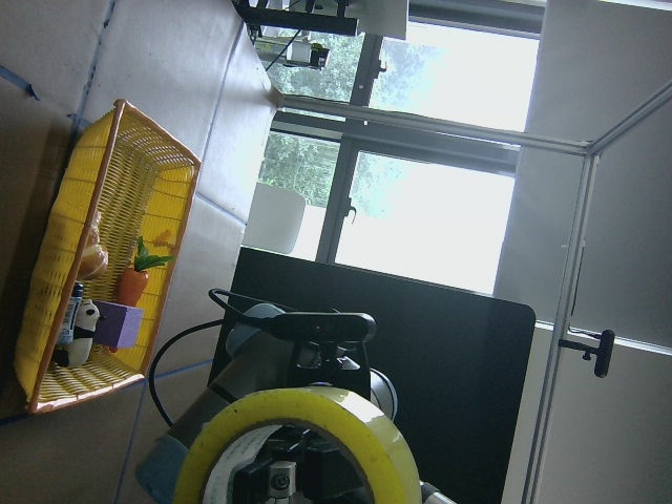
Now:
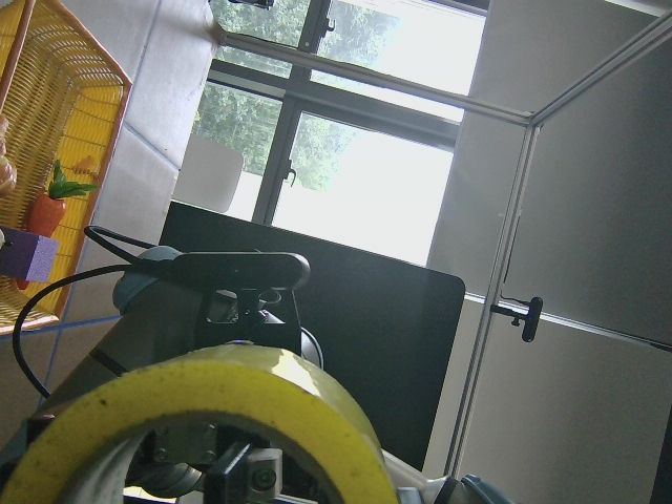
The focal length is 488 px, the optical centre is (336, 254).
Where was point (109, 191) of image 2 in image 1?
[185, 254]
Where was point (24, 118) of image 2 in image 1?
[113, 206]
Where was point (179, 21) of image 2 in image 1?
[239, 94]
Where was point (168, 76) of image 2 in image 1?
[232, 143]
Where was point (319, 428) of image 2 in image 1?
out of view
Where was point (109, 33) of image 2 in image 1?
[180, 118]
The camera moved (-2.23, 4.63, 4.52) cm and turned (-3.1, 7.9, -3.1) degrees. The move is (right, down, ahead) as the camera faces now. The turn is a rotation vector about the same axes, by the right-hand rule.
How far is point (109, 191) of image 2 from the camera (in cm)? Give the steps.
In image 1: (185, 254)
Lens distortion: small
With the camera's turn undone = (185, 254) rotated by (3.1, -7.9, 3.1) degrees = (108, 216)
Disparity in y = 216 - 191 = 25 px
Pixels from centre = 216 - 254 = -38 px
Depth = (focal length * move down - pixels from centre * move ahead) / disparity = (488 * 4.63 - (-38) * 4.52) / 25 = (2259.44 - (-171.76)) / 25 = 2431.2 / 25 = 97.2 cm
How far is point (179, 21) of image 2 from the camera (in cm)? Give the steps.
In image 1: (239, 94)
Lens distortion: small
With the camera's turn undone = (239, 94) rotated by (3.1, -7.9, 3.1) degrees = (174, 50)
Disparity in y = 50 - 21 = 29 px
Pixels from centre = 50 - 254 = -204 px
Depth = (focal length * move down - pixels from centre * move ahead) / disparity = (488 * 4.63 - (-204) * 4.52) / 29 = (2259.44 - (-922.08)) / 29 = 3181.52 / 29 = 109.7 cm
